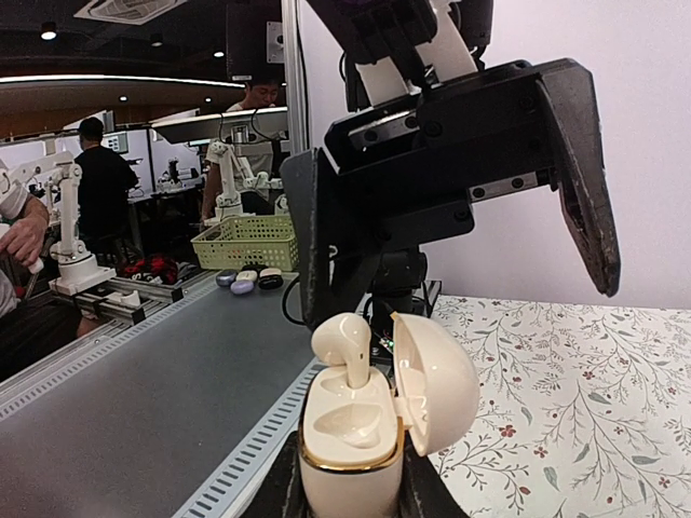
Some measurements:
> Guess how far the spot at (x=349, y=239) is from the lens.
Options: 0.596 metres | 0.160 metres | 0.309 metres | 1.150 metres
0.160 metres
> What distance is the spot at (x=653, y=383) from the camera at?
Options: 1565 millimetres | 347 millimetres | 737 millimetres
347 millimetres
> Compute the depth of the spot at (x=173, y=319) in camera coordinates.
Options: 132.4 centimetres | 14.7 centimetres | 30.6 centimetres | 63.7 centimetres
63.7 centimetres
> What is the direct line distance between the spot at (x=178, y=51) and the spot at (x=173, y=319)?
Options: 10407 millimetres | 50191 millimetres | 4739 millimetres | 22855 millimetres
4739 millimetres
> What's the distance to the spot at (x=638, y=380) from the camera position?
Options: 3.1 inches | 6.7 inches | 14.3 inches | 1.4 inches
14.3 inches
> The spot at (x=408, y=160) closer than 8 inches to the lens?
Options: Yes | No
Yes
